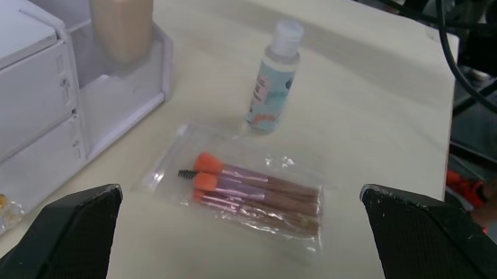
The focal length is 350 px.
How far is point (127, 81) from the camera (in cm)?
29.8
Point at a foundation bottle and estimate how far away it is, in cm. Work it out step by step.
Location: (119, 16)
Edges: (90, 8), (152, 8)
Apparent size = 152 - 90 = 62 px
Real size ≈ 4.8 cm
Distance from the camera = focal length × real size / apparent size = 350 × 4.8 / 62 = 27.1 cm
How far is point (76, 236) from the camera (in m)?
0.070
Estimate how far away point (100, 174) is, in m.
0.296
